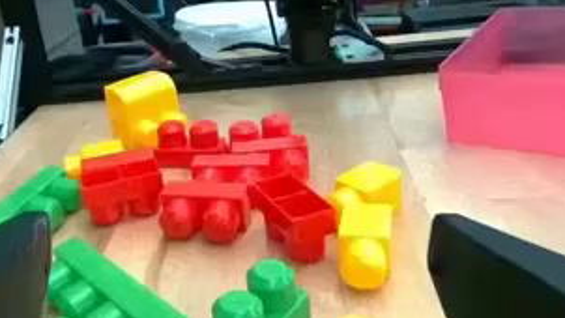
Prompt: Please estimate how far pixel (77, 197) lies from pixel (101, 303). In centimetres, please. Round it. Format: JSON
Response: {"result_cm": 15}

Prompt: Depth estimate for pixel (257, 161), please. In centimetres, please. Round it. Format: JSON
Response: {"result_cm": 50}

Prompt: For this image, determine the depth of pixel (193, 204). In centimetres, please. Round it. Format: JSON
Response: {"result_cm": 45}

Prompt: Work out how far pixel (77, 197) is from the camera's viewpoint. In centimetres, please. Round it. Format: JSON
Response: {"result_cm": 48}

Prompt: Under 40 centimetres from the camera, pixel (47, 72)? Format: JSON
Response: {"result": false}

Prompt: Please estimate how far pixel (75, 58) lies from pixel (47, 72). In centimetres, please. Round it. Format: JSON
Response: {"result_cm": 7}

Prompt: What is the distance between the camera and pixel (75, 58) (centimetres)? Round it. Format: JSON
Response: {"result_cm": 81}

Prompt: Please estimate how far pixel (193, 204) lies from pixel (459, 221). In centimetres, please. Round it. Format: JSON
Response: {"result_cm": 35}

